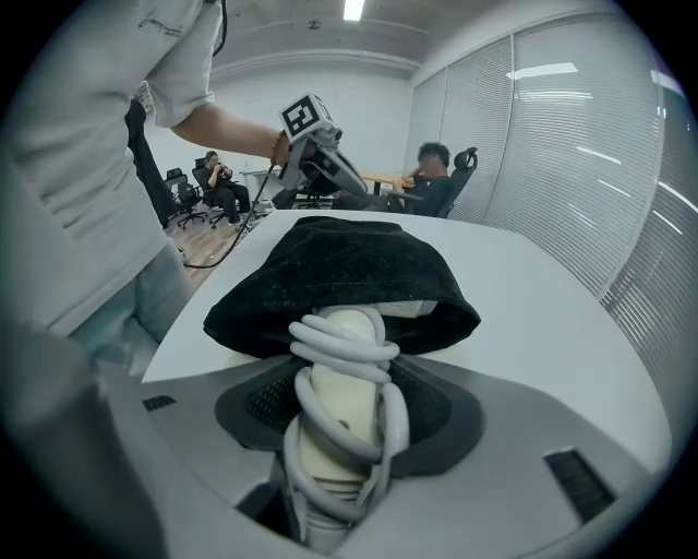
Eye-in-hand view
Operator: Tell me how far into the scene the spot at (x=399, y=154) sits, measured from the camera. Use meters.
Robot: roughly 2.516 m
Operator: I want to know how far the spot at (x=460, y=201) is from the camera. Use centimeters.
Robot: roughly 135.3 cm
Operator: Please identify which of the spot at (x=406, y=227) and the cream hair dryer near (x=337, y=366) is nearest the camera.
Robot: the cream hair dryer near (x=337, y=366)
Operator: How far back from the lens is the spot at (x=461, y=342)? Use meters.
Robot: roughly 0.158 m
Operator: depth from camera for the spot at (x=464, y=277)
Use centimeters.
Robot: roughly 25.6 cm
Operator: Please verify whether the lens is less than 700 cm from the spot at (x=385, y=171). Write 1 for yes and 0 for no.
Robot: 1
